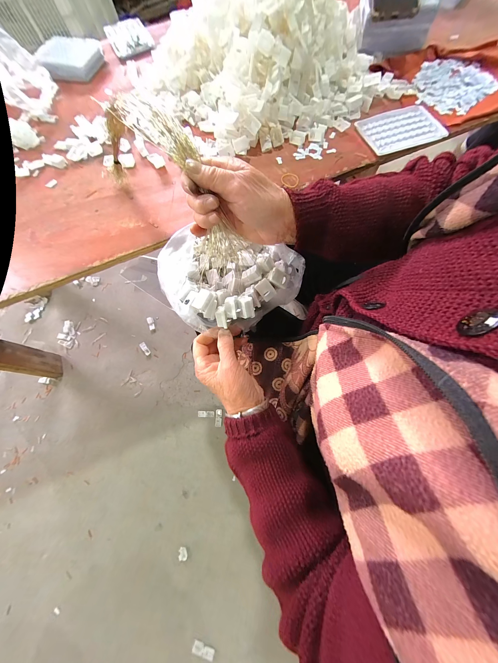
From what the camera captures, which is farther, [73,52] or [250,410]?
[73,52]

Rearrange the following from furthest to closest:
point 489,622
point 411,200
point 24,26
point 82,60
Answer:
point 24,26 > point 82,60 > point 411,200 > point 489,622

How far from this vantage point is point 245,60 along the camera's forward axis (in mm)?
384

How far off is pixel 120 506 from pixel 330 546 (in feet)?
2.51

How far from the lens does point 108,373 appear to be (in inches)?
33.44

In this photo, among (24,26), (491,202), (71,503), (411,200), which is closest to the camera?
(491,202)

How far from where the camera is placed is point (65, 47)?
0.55 meters

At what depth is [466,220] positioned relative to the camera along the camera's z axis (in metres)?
0.17

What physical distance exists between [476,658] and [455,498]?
0.169 ft

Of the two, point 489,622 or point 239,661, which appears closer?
point 489,622

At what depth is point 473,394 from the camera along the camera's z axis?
3.40 inches

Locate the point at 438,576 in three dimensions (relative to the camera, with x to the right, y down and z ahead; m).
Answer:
(0.079, 0.102, 0.094)

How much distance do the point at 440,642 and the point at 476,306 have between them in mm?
162

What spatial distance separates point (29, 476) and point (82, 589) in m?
0.37

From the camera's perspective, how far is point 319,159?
1.299 ft

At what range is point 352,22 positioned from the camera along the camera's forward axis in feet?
1.44

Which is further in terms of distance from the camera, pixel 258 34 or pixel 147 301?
pixel 147 301

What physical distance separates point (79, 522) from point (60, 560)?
0.346 ft

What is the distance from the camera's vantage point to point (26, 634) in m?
0.62

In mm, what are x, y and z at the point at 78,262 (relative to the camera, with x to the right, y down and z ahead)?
(-263, -106, 347)

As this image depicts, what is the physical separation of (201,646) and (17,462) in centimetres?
78.6

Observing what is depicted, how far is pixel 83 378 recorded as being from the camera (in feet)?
2.80

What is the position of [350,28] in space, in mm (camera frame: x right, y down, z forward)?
(202, -604, 447)
